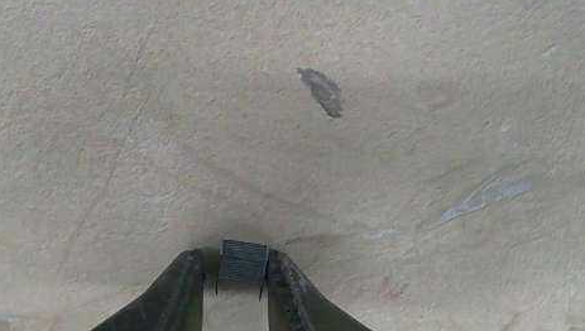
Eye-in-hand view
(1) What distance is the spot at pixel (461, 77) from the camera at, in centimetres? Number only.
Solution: 13.0
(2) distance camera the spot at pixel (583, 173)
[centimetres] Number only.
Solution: 14.2
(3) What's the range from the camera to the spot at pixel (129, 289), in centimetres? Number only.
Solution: 15.2
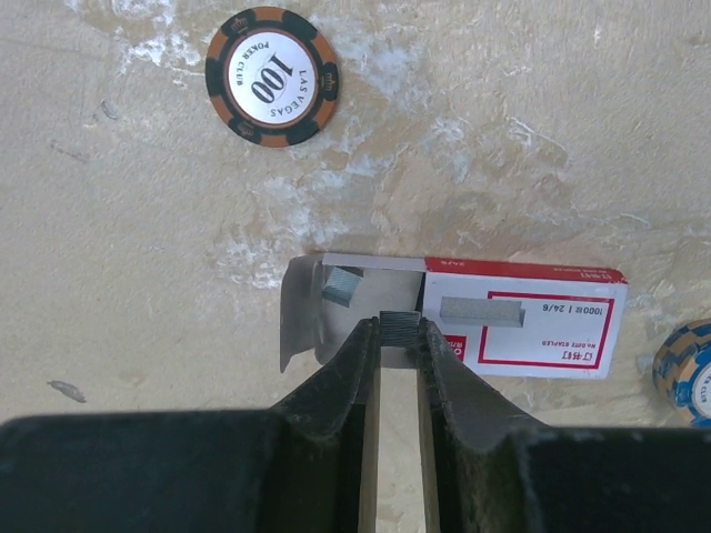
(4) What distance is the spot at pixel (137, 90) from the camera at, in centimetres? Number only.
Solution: 15.5
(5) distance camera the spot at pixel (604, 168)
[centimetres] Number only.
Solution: 15.2
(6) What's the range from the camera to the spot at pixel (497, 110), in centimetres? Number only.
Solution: 14.9
